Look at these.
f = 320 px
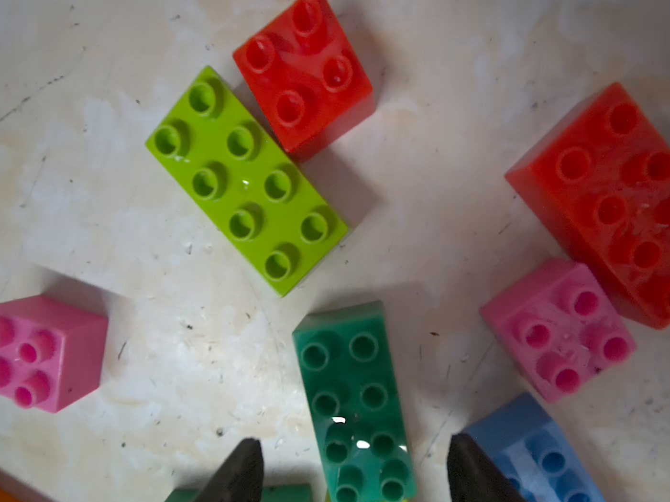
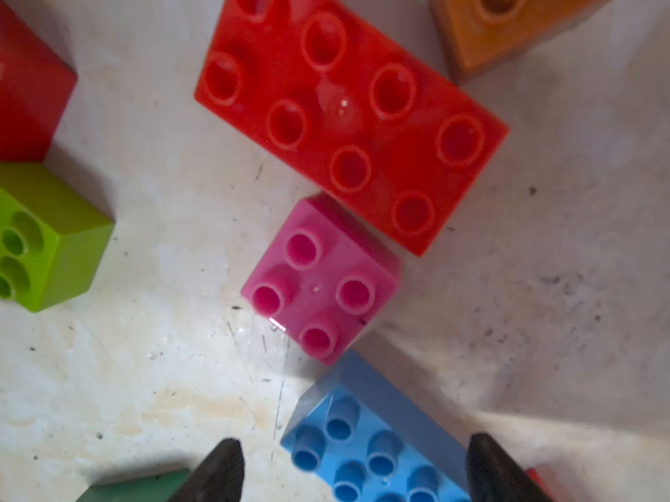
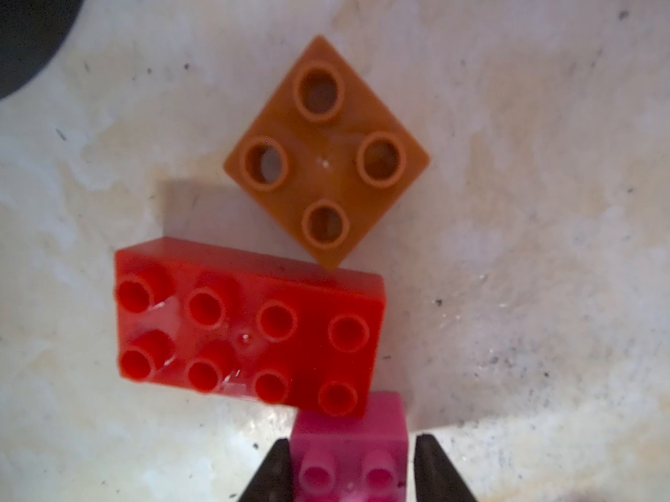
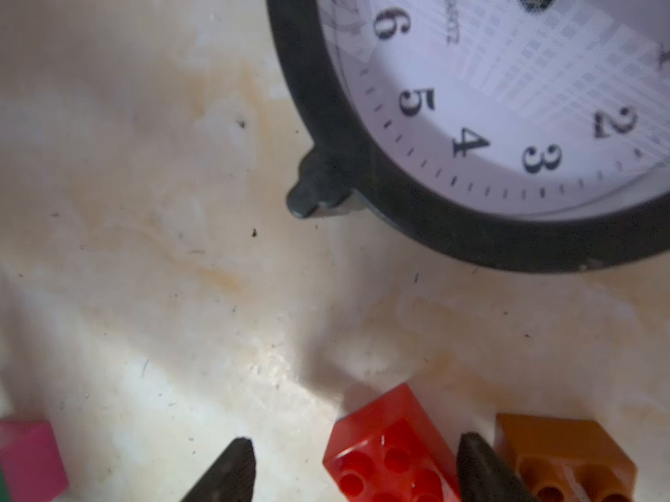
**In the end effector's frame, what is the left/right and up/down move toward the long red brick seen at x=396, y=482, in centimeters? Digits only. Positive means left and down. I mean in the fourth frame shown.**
(-1.4, 0.8)

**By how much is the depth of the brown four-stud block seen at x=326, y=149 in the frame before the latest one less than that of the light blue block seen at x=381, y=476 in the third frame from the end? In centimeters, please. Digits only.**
2.9

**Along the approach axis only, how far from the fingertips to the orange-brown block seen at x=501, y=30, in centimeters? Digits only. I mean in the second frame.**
1.3

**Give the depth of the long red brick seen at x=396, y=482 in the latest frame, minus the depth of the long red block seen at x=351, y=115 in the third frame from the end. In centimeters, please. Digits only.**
3.0

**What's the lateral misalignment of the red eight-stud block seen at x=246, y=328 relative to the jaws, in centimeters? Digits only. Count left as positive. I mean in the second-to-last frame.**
2.5

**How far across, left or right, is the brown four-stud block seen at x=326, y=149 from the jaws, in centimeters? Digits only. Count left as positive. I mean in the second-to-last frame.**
0.6

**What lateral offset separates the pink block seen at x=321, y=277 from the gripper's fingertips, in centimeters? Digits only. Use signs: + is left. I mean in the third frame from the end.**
0.8

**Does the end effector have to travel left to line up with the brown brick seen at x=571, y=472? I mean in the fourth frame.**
no

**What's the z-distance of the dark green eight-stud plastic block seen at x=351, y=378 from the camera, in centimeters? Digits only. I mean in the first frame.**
10.5

